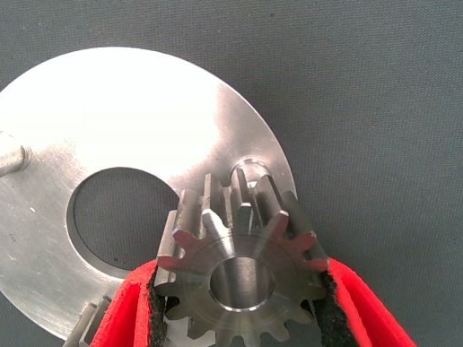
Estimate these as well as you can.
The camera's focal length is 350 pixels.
Is the round silver disc farther from the left or right edge of the photo?
right
If y counts upward from the bottom of the image, does min(y of the planetary gear, y of the round silver disc) equal the y of the planetary gear?
yes
Which direction, right or left in the image, do you nudge the planetary gear to move it nearer the round silver disc?
left
If the items were listed from top to bottom as they appear in the image, would the planetary gear come after the round silver disc?
yes
If depth keying removed only the more distant of the planetary gear and the round silver disc, would the round silver disc stay in the picture?
no
